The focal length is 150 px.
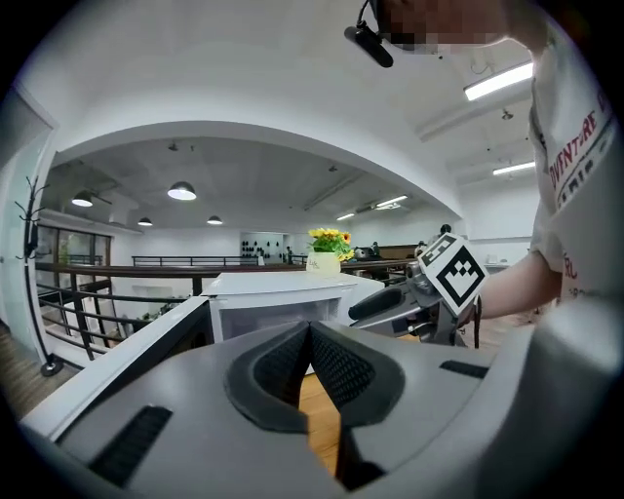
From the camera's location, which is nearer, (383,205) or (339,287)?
(339,287)

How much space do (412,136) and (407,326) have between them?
11.722 feet

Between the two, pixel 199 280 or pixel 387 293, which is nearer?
pixel 387 293

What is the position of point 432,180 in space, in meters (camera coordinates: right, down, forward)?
(2.439, -1.384, 2.281)

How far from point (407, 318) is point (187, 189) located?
3094 millimetres

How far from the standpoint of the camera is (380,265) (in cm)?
160.4

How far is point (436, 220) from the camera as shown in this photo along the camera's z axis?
431.4cm

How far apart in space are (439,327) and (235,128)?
5.215 feet

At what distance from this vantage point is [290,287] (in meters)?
0.313

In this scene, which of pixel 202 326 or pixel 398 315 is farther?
pixel 202 326

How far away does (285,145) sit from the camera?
124.4 centimetres

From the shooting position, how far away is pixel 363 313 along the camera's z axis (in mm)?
235

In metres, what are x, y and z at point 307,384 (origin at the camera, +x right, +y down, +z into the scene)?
(-0.006, 0.331, 0.287)

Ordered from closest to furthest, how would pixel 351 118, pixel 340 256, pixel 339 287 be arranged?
1. pixel 339 287
2. pixel 340 256
3. pixel 351 118

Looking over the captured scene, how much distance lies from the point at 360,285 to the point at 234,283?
12.57 inches

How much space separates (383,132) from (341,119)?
2.659ft

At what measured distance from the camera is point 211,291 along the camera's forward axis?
24.4 centimetres

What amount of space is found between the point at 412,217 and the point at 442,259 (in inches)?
246.07

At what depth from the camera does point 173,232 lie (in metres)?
4.265

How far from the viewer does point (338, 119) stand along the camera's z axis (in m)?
1.333

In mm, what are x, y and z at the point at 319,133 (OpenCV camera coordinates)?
(88, -1140, 1210)

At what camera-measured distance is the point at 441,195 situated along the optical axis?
2.434 meters

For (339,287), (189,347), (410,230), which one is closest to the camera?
(189,347)
